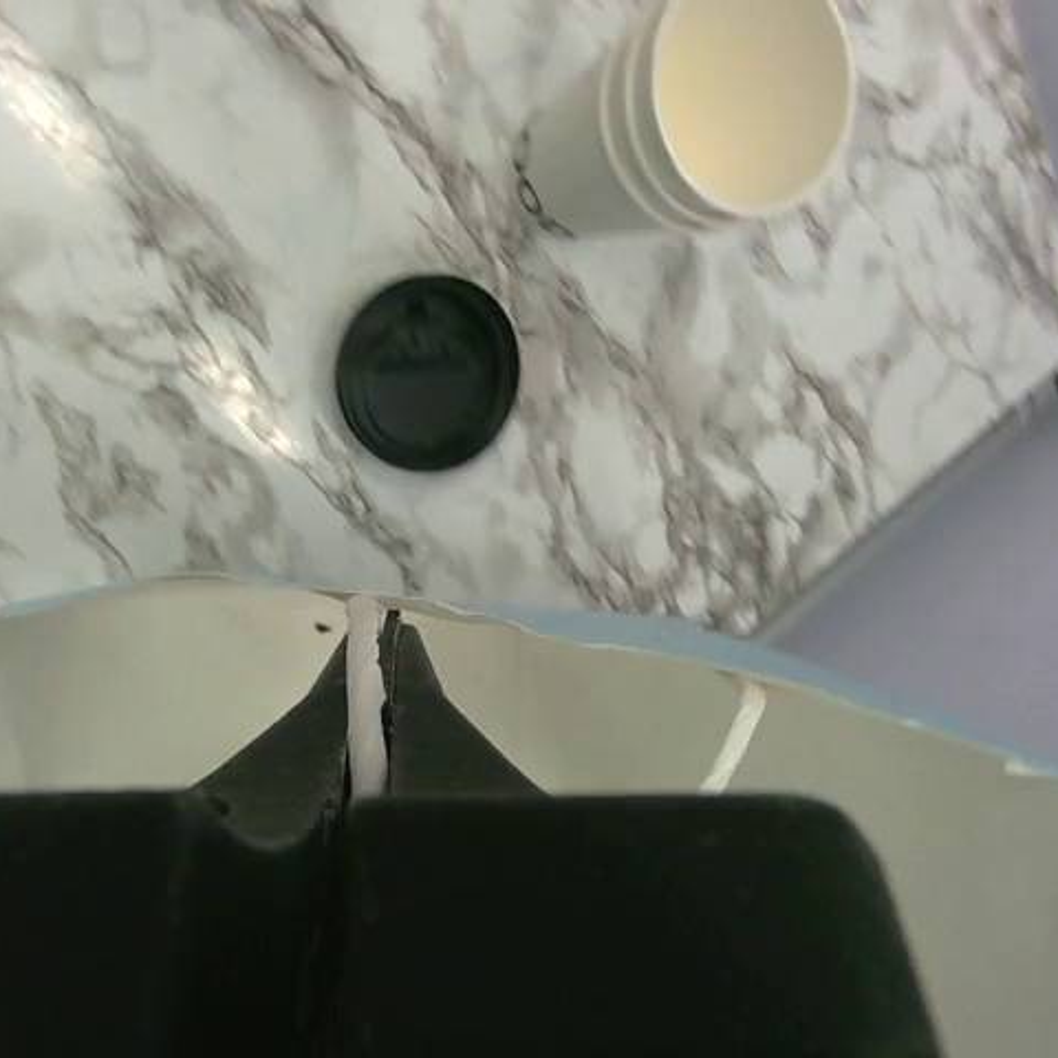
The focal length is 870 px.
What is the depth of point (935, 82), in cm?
51.1
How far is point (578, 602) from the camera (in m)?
0.480
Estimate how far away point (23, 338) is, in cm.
36.1
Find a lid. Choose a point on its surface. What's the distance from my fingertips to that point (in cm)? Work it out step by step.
Where the fingertips would meet: pixel (384, 648), depth ≈ 14.9 cm
Lid: pixel (426, 364), depth ≈ 41.2 cm
Ahead = object depth - fingertip depth = 41.2 - 14.9 = 26.3 cm
Right of the fingertips ≈ 0.9 cm
Down from the fingertips ≈ -10.0 cm
Distance = sqrt(ahead^2 + right^2 + down^2) = sqrt(26.3^2 + 0.9^2 + (-10.0)^2) = 28.2 cm
